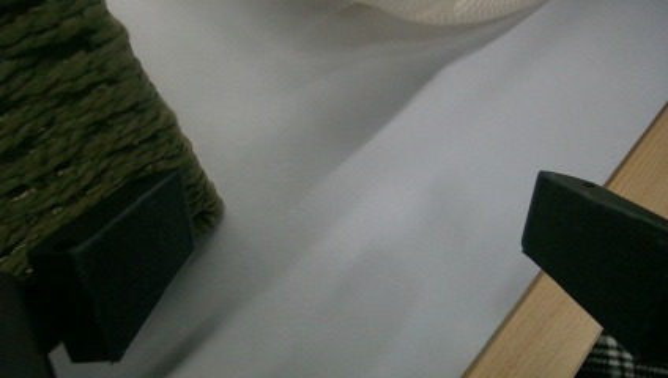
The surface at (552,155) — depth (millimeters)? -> 156 millimeters
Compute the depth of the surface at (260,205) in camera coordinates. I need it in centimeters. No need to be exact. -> 14 centimeters
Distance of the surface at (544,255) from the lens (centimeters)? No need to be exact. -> 8 centimeters
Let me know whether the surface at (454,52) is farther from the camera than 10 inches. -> no
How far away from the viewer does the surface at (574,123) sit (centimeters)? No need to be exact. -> 17 centimeters
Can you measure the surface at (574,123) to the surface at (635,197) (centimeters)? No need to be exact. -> 4 centimeters
